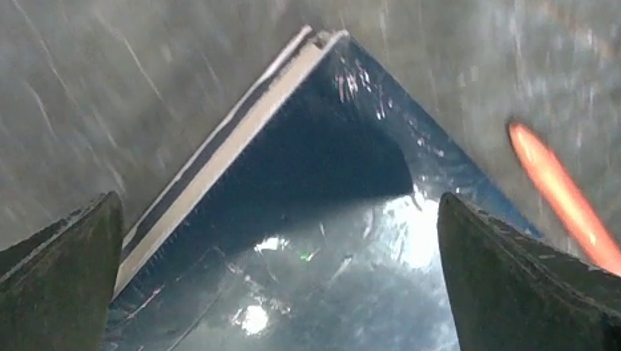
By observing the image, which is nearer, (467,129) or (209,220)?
(209,220)

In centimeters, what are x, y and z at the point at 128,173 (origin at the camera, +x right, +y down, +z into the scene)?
(-4.8, -0.1, 14.8)

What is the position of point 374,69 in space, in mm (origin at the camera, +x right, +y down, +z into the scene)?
(16, -28, 149)

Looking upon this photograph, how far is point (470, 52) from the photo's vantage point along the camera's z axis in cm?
17.3

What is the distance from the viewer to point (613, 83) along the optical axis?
20.1 centimetres

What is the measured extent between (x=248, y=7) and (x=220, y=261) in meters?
0.07

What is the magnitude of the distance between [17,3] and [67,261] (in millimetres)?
60

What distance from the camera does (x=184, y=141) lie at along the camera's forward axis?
15.1 centimetres

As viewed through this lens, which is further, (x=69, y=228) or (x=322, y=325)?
(x=322, y=325)

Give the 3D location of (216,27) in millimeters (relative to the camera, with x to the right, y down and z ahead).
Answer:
(-24, -37, 142)

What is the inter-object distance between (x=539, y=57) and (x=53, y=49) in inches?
5.66

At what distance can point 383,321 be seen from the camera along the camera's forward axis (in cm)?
17.3

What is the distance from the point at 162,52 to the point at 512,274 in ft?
0.31

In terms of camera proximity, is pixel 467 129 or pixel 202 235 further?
pixel 467 129

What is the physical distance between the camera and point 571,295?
0.09 meters

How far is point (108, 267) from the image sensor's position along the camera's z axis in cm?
13.3

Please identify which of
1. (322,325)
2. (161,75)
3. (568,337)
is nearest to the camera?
(568,337)

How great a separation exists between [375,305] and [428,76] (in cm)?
6.9

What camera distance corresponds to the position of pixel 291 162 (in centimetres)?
14.8

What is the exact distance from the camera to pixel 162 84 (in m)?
0.14

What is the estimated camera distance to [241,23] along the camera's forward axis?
0.472ft

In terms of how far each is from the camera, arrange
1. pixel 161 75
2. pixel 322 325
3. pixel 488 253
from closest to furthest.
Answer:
pixel 488 253 < pixel 161 75 < pixel 322 325
